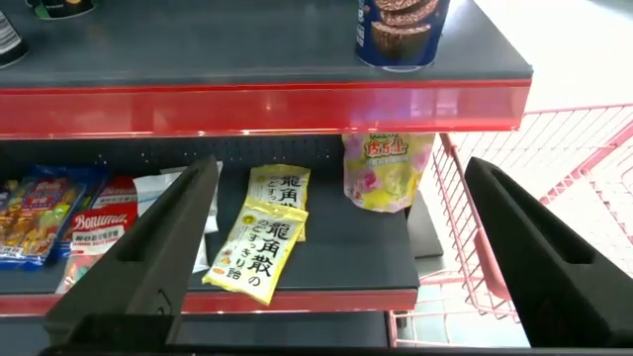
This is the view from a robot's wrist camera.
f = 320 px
<question>How far apart, point to point, are point x=22, y=180 and point x=446, y=49? (Unit: millimeters)</question>
<answer>I get 895 mm.</answer>
<question>Which of these is closer to the viewer: point x=200, y=335 or point x=22, y=180?</question>
<answer>That's point x=22, y=180.</answer>
<question>When you look at this photo, can you tell me which of the two, point x=376, y=251 or point x=330, y=168, is positioned farther away from the camera that took it?</question>
<answer>My answer is point x=330, y=168.</answer>
